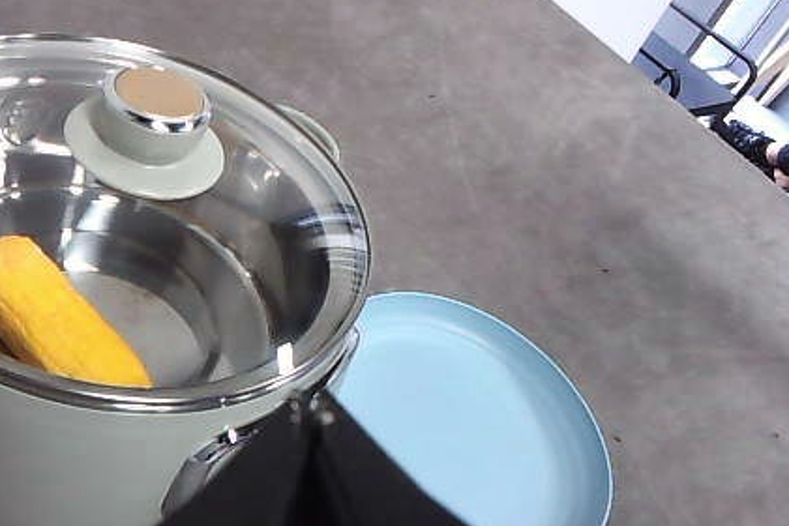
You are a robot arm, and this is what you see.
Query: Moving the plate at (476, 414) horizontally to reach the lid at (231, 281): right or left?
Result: Left
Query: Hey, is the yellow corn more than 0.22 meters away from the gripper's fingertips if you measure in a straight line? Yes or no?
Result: Yes
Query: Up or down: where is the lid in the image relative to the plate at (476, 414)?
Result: Up
